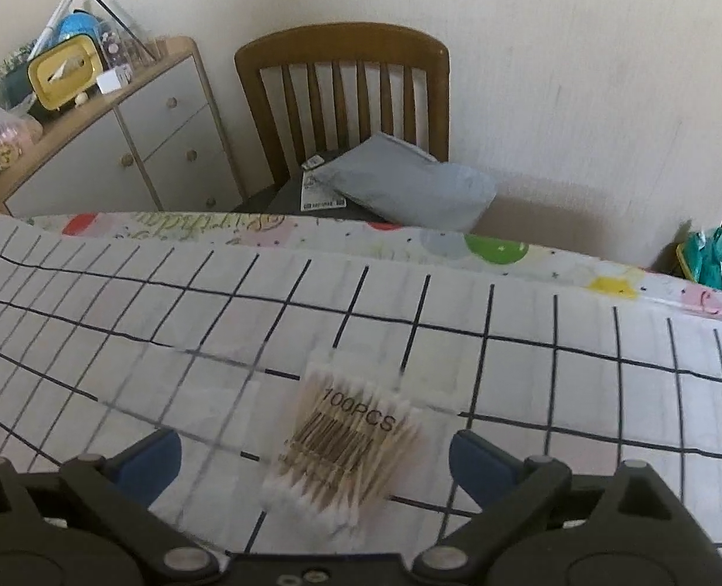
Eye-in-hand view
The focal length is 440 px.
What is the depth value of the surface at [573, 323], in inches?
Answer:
Estimated at 8.6 inches.
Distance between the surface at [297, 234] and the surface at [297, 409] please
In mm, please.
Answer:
Close to 141 millimetres.
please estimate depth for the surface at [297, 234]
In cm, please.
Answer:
Estimated at 29.8 centimetres.
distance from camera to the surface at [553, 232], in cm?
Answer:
It's roughly 99.7 centimetres from the lens.
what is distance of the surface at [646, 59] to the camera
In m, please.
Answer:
It's 0.632 metres away.
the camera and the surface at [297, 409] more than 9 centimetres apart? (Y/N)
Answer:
Y
